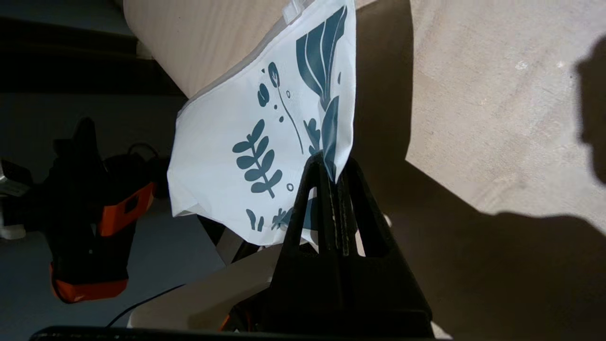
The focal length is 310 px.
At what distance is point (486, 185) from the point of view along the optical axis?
11.5cm

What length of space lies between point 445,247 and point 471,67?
73 mm

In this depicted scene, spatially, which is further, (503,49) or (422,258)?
(422,258)

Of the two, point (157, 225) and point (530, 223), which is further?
point (157, 225)

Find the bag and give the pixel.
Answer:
(265, 147)

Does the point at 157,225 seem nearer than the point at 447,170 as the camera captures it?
No

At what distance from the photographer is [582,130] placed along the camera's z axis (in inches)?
3.72

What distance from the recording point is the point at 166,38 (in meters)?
0.279

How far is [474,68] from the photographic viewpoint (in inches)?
4.45

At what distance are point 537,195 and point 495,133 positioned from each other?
1.00 inches

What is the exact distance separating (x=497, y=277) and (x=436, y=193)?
0.039 m

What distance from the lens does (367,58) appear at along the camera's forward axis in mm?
143

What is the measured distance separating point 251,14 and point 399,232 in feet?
0.519

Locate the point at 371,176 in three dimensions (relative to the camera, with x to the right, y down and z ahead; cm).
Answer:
(3.3, 0.4, 15.1)

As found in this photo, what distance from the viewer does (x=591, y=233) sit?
9.6 cm

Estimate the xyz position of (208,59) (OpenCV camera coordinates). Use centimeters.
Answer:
(-7.4, -8.4, 23.6)

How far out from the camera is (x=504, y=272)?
11.5 centimetres

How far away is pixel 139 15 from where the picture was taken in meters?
0.311
